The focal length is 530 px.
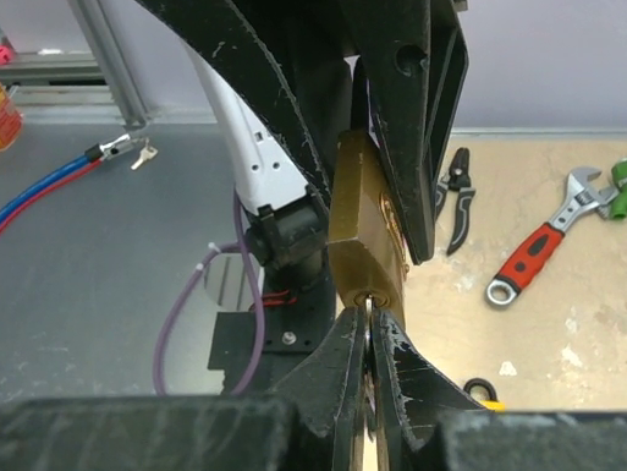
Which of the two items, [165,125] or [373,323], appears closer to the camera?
[373,323]

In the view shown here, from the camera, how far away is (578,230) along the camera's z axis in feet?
2.028

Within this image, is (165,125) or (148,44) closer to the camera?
(148,44)

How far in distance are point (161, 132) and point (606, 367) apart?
2.109 ft

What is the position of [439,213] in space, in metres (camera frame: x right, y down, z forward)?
(0.159, -0.028, 0.652)

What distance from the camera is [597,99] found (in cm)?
73.5

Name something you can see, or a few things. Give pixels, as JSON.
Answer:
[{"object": "key", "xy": [369, 305]}]

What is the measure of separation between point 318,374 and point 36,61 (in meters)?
1.055

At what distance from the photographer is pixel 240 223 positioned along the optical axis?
52.5 cm

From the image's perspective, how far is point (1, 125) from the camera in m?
0.758

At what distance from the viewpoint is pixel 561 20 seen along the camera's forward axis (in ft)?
2.121

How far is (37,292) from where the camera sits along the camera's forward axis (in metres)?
0.636

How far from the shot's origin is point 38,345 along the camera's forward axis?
0.595m

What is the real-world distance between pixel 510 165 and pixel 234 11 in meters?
0.632

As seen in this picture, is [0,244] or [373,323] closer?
[373,323]

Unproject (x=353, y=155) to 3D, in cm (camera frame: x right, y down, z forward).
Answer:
(1.2, -2.3, 15.7)

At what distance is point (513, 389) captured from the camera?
0.514 m

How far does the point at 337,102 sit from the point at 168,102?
2.215 feet
